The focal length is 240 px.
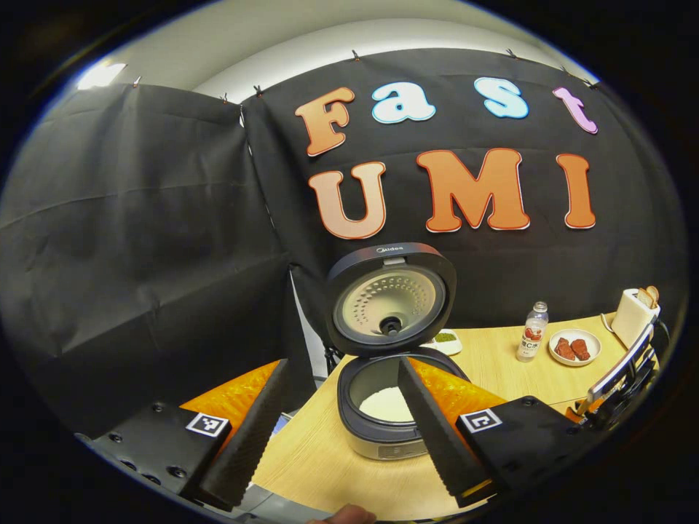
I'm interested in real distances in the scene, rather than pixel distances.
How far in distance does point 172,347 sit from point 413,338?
642 mm

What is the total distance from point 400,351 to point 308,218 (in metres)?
0.750

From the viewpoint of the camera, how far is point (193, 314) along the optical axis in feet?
1.887

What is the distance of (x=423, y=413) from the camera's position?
0.089 metres

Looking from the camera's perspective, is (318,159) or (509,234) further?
(318,159)

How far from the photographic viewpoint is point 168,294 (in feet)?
1.659

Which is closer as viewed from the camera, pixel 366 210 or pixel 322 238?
pixel 366 210

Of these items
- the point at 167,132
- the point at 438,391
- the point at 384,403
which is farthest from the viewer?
the point at 167,132

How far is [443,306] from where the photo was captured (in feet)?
1.312

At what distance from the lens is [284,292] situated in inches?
40.83

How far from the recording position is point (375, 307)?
403mm

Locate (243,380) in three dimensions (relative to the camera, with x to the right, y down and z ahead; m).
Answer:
(-0.060, 0.077, 0.107)

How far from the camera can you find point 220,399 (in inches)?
3.23

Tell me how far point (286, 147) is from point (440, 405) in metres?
1.131

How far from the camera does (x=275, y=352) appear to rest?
0.968m

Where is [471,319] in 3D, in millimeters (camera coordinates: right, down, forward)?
(447, 237, 742)

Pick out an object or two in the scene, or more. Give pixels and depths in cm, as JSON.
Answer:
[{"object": "lid", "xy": [390, 298], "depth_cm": 39.2}]

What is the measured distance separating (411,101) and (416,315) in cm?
79.3
